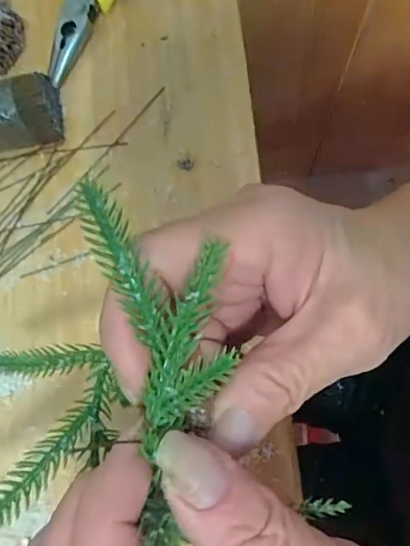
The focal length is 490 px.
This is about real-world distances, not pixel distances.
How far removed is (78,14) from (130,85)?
0.167 feet

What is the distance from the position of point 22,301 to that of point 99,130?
10.6cm

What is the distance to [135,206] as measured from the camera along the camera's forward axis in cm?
27.1

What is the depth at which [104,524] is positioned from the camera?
0.355 ft

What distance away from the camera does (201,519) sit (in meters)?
0.11

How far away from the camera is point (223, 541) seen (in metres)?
0.11

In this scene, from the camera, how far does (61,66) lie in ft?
0.94

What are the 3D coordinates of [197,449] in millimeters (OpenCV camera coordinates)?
(-2, 43, 120)

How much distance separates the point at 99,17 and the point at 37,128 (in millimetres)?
88

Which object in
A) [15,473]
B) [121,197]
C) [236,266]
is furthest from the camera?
[121,197]

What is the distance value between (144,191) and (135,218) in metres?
0.02

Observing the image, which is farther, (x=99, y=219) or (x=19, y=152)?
(x=19, y=152)

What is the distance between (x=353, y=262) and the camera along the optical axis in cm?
14.9

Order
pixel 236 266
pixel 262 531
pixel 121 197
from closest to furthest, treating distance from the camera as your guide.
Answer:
pixel 262 531 < pixel 236 266 < pixel 121 197

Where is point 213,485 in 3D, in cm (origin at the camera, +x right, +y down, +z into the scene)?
(0.2, 5.1, 11.8)

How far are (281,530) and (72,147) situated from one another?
0.764 feet

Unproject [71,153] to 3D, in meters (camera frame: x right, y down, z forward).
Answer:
(-0.076, -0.068, 0.280)

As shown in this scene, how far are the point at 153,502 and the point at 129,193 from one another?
18.6cm

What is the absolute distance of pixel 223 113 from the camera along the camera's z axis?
282mm

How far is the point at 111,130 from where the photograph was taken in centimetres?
28.3

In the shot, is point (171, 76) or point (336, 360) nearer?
point (336, 360)

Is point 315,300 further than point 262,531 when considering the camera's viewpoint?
Yes

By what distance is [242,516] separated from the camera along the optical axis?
115mm
